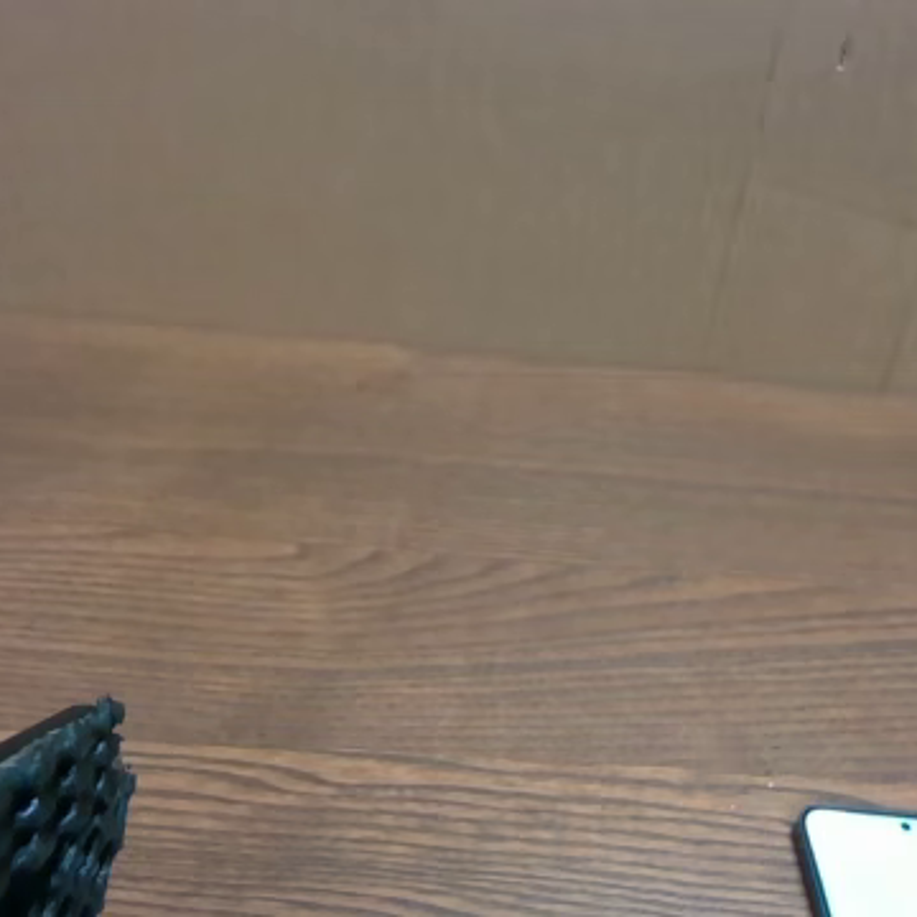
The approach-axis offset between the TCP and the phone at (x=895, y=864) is 117 millimetres.
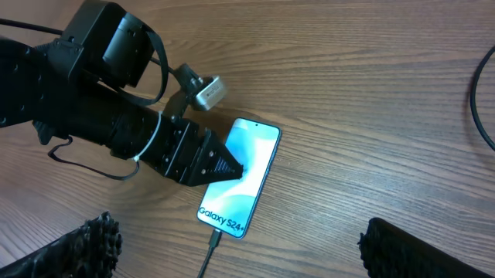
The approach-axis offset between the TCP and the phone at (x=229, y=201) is 205 millimetres.
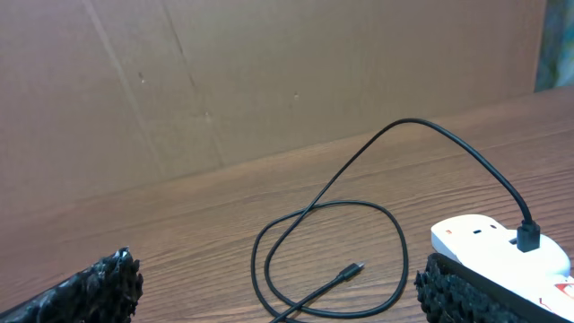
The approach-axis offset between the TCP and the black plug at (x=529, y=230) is 97 millimetres.
